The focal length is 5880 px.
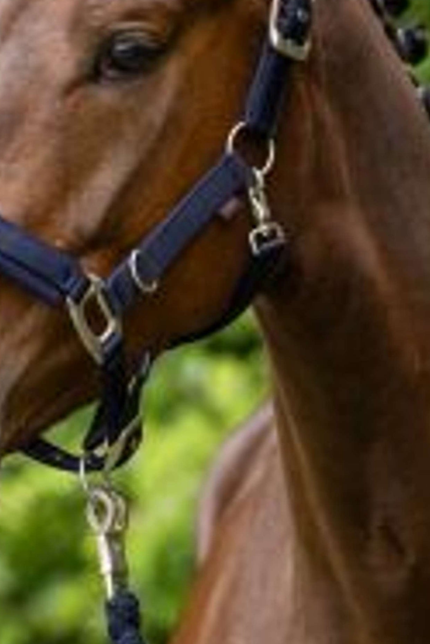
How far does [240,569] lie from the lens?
23.7 ft

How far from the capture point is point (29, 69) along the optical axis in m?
5.83

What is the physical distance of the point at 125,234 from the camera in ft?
19.4

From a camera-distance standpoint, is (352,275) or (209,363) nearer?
(352,275)

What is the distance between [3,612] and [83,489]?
7.74 meters

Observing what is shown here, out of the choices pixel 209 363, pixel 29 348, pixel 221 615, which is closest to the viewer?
pixel 29 348

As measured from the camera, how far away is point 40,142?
19.0ft

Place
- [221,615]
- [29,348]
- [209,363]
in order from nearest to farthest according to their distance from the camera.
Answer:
[29,348]
[221,615]
[209,363]

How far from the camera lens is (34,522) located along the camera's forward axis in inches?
542

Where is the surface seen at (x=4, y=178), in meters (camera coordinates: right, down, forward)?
(-0.21, -0.14, 5.77)

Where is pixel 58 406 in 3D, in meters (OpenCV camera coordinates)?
(-0.16, 0.09, 5.97)

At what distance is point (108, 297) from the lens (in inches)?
231

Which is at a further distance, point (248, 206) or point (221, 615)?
point (221, 615)

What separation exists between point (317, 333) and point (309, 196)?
0.51ft

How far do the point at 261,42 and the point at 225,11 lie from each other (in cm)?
7

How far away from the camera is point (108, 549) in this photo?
637 centimetres

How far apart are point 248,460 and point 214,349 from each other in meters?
5.36

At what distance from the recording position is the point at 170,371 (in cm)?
1382

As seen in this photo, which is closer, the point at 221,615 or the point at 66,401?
the point at 66,401

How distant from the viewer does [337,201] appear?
20.7 ft

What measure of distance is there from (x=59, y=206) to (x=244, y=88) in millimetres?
368

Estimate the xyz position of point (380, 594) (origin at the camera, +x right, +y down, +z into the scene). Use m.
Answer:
(0.18, 0.30, 6.46)

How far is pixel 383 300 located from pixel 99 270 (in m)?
0.57
